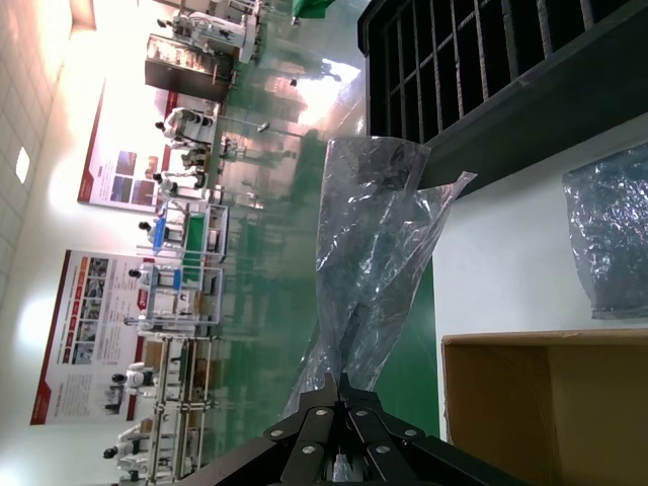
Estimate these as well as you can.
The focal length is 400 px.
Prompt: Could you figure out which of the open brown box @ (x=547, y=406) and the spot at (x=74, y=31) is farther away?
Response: That's the spot at (x=74, y=31).

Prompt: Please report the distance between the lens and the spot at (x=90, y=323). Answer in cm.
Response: The spot at (x=90, y=323) sits about 658.1 centimetres away.

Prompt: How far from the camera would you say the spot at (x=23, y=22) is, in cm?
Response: I'd say 558.9 centimetres.

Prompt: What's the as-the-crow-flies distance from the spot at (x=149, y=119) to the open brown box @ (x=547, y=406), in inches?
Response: About 312.6 inches.

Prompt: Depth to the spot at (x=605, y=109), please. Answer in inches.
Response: Roughly 15.9 inches from the viewpoint.

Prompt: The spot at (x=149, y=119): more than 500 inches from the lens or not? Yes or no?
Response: No

